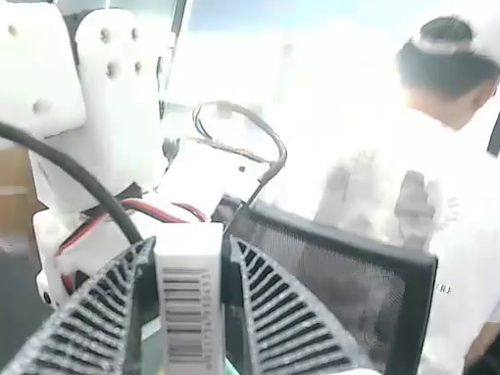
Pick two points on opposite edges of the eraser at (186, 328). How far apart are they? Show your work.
Real size ~ 1.9 cm
Edge pixels: (160, 329), (223, 327)
Apparent size = sqrt((223 - 160)**2 + (329 - 327)**2) = 63 px
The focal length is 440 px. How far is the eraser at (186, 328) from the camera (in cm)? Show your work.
Distance from the camera = focal length * real size / apparent size = 440 * 1.9 / 63 = 13.3 cm
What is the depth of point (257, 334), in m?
0.10
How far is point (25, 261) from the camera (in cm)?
66.0
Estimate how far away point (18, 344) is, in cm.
45.8
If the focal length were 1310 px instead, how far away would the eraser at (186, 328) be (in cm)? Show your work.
Distance from the camera = focal length * real size / apparent size = 1310 * 1.9 / 63 = 39.5 cm
